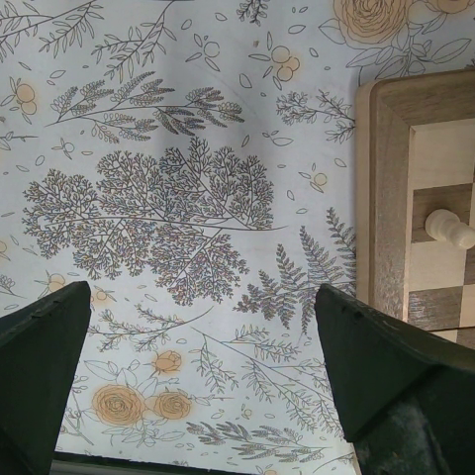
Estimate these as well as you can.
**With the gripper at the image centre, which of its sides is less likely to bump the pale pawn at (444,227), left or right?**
left

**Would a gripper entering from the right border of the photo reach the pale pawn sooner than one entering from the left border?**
yes

